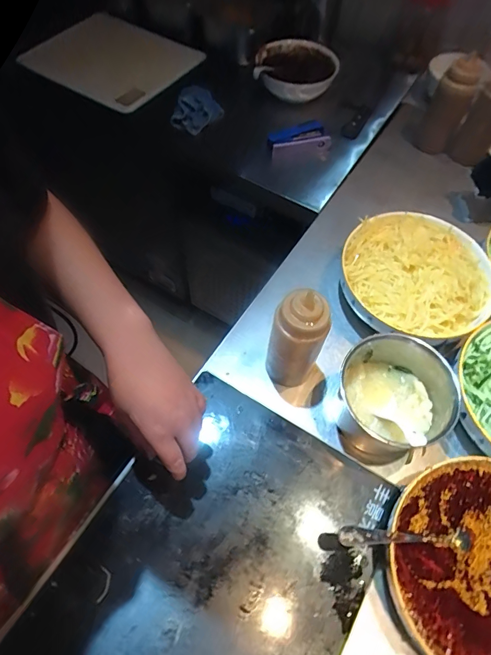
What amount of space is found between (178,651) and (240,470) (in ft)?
0.611

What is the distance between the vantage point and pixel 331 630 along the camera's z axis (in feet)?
1.410

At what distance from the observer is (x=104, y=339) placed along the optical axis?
0.381 meters

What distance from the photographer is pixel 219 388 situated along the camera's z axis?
0.556 m

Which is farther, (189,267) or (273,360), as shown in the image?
(189,267)

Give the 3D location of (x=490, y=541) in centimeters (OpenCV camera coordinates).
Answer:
(26.9, 23.5, 45.2)

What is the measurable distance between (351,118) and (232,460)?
2.308 feet

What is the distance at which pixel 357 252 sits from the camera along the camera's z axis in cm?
63.1

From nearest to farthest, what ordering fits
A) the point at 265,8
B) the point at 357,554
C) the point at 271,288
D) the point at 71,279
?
the point at 71,279 < the point at 357,554 < the point at 271,288 < the point at 265,8

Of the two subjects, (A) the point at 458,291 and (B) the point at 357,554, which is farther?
(A) the point at 458,291

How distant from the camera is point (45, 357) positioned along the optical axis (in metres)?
0.279

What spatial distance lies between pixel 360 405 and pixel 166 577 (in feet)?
1.007

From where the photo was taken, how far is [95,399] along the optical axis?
18.56 inches

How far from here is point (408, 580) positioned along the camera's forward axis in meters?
0.430

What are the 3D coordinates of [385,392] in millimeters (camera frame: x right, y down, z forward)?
(192, 89, 565)

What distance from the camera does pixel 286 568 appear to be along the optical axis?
455mm

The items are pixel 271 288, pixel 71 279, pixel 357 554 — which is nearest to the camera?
pixel 71 279

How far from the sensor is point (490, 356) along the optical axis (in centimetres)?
56.8

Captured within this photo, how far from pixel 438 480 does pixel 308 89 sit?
2.607ft

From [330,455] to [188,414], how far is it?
0.223 m

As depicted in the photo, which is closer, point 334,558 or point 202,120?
point 334,558

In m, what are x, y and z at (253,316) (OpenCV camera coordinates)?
(0.012, -0.017, 0.626)

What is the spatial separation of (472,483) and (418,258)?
12.26 inches
